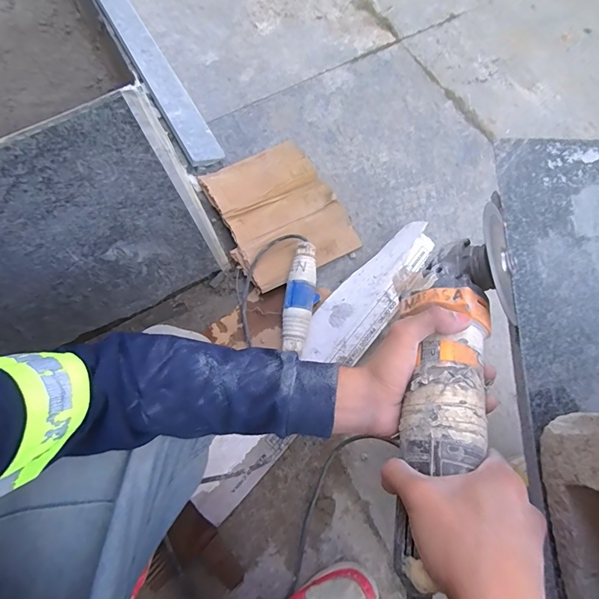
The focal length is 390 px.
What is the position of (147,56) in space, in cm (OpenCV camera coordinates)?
(-36.1, -57.6, 91.5)

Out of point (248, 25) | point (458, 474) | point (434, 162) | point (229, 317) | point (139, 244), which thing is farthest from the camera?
point (248, 25)

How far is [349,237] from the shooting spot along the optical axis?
2.416 feet

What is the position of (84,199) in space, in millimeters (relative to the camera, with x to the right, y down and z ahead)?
(-242, -113, 434)

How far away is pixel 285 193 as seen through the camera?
76.8 centimetres

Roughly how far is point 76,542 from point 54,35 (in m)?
0.527

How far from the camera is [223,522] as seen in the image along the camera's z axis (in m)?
0.588

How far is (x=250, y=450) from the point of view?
0.612 metres

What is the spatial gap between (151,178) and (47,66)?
14.8 cm

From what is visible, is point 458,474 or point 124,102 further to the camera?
point 124,102

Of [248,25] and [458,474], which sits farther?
[248,25]

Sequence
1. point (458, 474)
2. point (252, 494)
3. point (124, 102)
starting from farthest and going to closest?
point (252, 494) → point (124, 102) → point (458, 474)

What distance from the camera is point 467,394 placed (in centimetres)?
28.2

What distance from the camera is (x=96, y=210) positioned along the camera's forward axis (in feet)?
1.496

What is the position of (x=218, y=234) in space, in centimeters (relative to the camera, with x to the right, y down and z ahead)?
(-16.0, -12.9, 76.3)

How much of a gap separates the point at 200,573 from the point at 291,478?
18.5 cm

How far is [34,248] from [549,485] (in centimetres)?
55.9

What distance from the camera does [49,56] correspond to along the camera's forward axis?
0.417 m

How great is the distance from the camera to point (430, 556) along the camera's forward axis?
214 millimetres

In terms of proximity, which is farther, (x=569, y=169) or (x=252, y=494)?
(x=252, y=494)

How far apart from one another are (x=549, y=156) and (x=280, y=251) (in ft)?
1.432

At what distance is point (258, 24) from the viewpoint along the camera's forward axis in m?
0.982

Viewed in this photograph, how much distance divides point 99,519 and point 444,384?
1.070 feet
